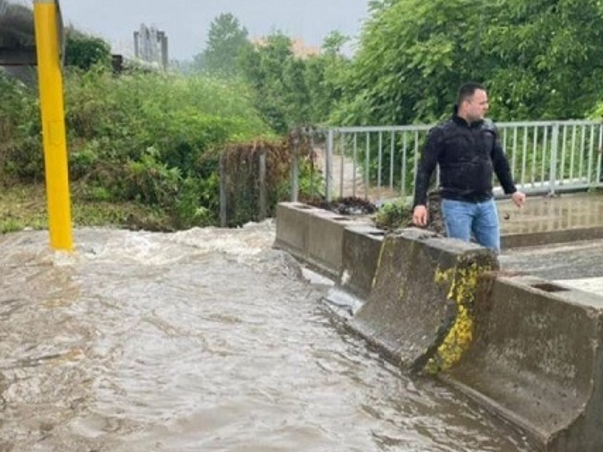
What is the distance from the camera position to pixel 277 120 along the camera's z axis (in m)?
30.9

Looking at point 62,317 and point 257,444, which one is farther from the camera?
point 62,317

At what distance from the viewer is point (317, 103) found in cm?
3137

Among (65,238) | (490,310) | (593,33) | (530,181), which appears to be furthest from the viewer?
(593,33)

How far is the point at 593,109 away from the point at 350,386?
14.2 metres

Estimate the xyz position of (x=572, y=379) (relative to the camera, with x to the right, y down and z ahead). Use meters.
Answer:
(1.27, 0.72, 4.03)

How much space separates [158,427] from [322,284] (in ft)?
11.5

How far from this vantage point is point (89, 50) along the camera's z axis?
21159mm

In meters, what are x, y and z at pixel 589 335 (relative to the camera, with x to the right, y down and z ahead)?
(1.33, 0.50, 3.97)

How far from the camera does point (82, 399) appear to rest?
15.8 ft

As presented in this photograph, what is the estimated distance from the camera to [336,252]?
778cm

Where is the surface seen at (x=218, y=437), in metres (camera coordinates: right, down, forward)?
(-0.42, 1.05, 4.29)

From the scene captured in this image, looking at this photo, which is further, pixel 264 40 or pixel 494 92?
pixel 264 40

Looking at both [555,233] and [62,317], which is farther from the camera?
[555,233]

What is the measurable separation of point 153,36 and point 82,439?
113 ft

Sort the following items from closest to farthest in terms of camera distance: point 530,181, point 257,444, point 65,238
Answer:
point 257,444 < point 65,238 < point 530,181

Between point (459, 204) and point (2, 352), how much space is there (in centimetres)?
353

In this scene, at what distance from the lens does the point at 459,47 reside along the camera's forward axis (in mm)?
19406

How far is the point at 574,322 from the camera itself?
410 centimetres

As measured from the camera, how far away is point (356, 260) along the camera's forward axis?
6985 mm

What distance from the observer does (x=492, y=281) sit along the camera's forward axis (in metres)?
4.99

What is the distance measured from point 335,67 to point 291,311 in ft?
58.6

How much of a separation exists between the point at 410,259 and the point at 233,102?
37.6ft
